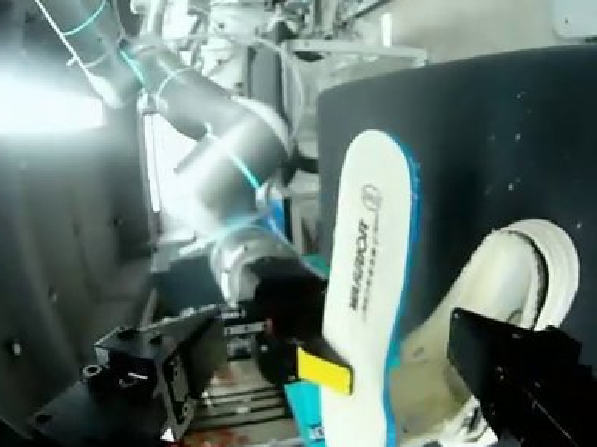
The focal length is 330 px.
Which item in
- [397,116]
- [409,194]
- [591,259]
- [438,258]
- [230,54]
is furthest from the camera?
[230,54]

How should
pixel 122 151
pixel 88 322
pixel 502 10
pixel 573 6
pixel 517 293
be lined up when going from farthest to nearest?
pixel 122 151, pixel 88 322, pixel 502 10, pixel 573 6, pixel 517 293

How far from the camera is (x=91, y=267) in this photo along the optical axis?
3.802m

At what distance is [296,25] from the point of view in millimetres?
3044

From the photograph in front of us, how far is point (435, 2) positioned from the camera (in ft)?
3.798

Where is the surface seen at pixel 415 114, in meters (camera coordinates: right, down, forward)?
(0.134, -0.125, 0.344)

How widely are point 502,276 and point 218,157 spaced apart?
31.9cm

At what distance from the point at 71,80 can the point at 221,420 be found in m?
4.173

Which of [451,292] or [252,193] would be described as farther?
[252,193]

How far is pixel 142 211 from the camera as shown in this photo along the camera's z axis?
4882 millimetres

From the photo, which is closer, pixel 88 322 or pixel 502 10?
pixel 502 10

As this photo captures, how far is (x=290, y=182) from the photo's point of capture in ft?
4.698

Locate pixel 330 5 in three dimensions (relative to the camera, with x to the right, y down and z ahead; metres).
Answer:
(0.232, -1.849, 2.320)

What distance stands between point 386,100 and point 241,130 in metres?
0.196

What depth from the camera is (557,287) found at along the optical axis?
16.1cm

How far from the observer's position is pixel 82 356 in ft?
10.118

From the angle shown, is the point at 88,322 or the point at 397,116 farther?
the point at 88,322

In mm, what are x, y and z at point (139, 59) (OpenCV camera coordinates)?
(-308, -298, 505)

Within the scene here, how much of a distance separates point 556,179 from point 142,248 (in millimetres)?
5716

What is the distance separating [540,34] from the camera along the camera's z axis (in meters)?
0.692

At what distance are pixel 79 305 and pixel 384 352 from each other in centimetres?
435.7

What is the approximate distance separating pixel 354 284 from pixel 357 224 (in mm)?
33

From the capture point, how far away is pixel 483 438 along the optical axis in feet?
0.728
